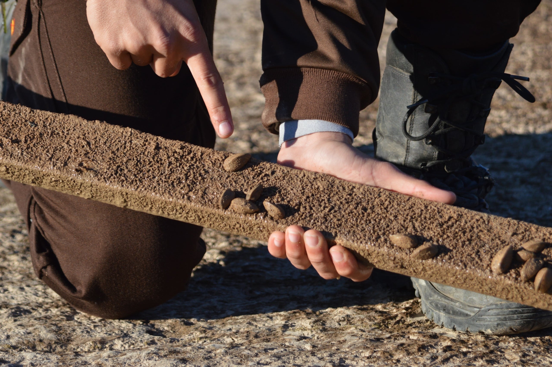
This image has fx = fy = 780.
the gray undershirt cuff at pixel x=309, y=128 depth	0.729 meters
approx. length of the gray undershirt cuff at pixel x=309, y=128	0.066 meters
the black boot at pixel x=441, y=114 depth estimate	0.794 meters
